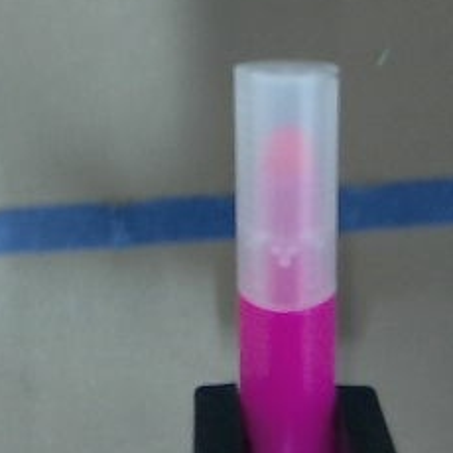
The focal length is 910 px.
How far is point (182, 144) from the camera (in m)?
0.190
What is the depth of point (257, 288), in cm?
14.4
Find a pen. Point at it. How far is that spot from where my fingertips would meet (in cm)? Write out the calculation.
Where the fingertips would meet: at (284, 443), depth ≈ 16.0 cm
Pen: at (284, 101), depth ≈ 13.7 cm
Ahead = object depth - fingertip depth = 13.7 - 16.0 = -2.3 cm
Right of the fingertips ≈ -0.2 cm
Down from the fingertips ≈ -6.0 cm
Total distance = sqrt(ahead^2 + right^2 + down^2) = sqrt((-2.3)^2 + (-0.2)^2 + (-6.0)^2) = 6.4 cm
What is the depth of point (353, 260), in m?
0.193
